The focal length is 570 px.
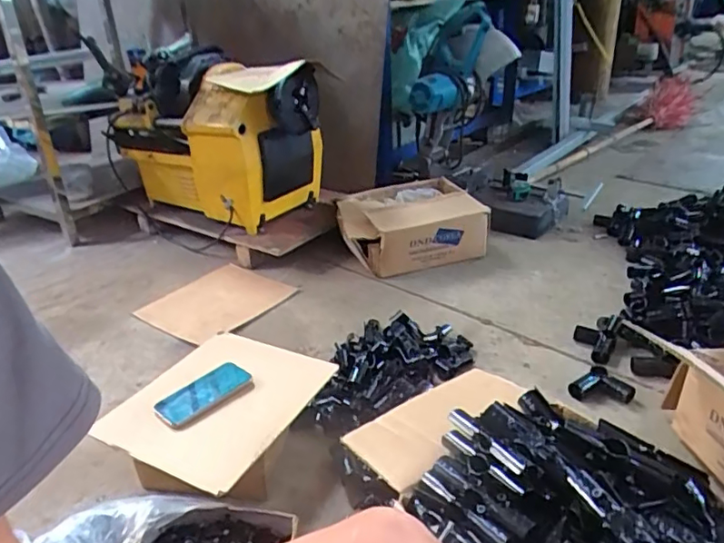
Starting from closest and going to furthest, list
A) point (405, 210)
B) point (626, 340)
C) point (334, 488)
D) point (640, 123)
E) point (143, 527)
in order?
point (143, 527)
point (334, 488)
point (626, 340)
point (405, 210)
point (640, 123)

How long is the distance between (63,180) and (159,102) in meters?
0.467

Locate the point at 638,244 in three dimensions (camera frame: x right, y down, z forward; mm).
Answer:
(722, -70, 1479)

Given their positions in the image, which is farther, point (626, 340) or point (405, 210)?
point (405, 210)

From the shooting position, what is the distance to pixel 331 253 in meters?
1.531

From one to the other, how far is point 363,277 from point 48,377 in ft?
3.790

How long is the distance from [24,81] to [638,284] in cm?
174.8

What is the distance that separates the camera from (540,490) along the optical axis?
0.617 m

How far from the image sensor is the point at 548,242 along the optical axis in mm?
1560

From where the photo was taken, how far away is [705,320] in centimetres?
100.9

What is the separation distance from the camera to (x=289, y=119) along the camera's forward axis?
1566 mm

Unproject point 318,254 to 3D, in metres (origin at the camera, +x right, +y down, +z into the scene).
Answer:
(-0.119, -0.046, 1.541)

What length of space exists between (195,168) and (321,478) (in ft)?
3.424

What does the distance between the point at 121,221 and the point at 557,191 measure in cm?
137.0

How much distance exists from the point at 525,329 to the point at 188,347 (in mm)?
723

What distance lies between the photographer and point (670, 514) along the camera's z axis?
59.9 centimetres

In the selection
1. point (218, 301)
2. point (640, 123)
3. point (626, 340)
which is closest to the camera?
point (626, 340)

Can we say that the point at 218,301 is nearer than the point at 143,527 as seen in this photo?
No

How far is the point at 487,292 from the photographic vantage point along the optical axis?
136.0cm

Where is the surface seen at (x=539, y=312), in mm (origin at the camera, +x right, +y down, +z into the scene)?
(393, 92, 1257)

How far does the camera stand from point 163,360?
1188 mm

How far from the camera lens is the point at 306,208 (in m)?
1.711

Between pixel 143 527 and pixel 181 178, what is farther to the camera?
pixel 181 178
